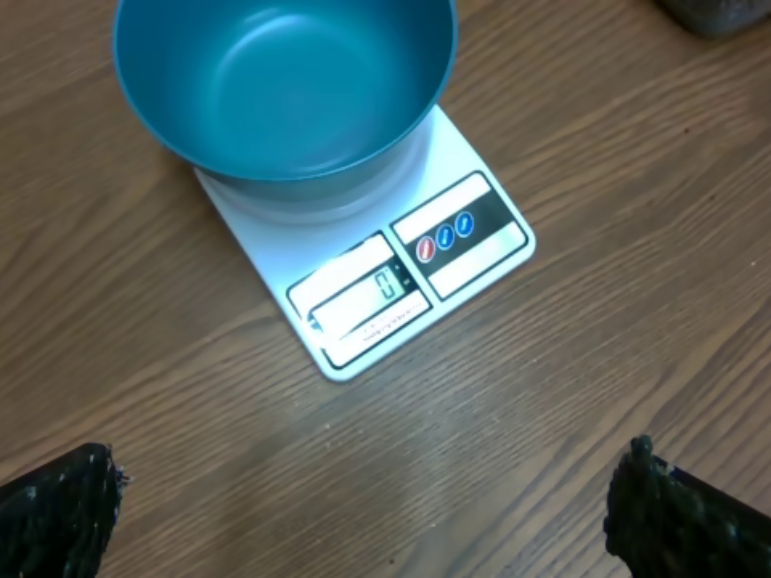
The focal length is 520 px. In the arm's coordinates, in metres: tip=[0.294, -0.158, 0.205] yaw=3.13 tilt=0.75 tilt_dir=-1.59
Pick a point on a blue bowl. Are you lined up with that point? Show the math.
Blue bowl: at (280, 87)
Spot straight below the gripper: (366, 454)
Offset right in the picture: about -0.054 m
Offset up in the picture: about 0.210 m
Picture right, in the arm's axes = (cos(yaw), sin(yaw)) = (cos(3.13), sin(3.13)) = (-1.000, 0.012)
Picture up, in the arm's axes = (-sin(yaw), cos(yaw)) = (-0.012, -1.000)
Move = offset right * picture right + offset up * picture up = -0.054 * (-1.000, 0.012) + 0.210 * (-0.012, -1.000) = (0.051, -0.211) m
New position = tip + move = (0.294, -0.158) + (0.051, -0.211) = (0.345, -0.369) m
Length of the move = sqrt(0.051^2 + (-0.211)^2) = 0.217 m
Lined up (within 0.02 m)? 0.217 >= 0.02, so no
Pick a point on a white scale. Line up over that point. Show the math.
White scale: at (376, 257)
Spot straight below the gripper: (366, 454)
Offset right in the picture: about 0.005 m
Offset up in the picture: about 0.111 m
Picture right, in the arm's axes = (cos(yaw), sin(yaw)) = (cos(3.13), sin(3.13)) = (-1.000, 0.012)
Picture up, in the arm's axes = (-sin(yaw), cos(yaw)) = (-0.012, -1.000)
Move = offset right * picture right + offset up * picture up = 0.005 * (-1.000, 0.012) + 0.111 * (-0.012, -1.000) = (-0.006, -0.111) m
New position = tip + move = (0.294, -0.158) + (-0.006, -0.111) = (0.288, -0.269) m
Length of the move = sqrt((-0.006)^2 + (-0.111)^2) = 0.111 m
Lined up already (within 0.02 m)? 0.111 >= 0.02, so no
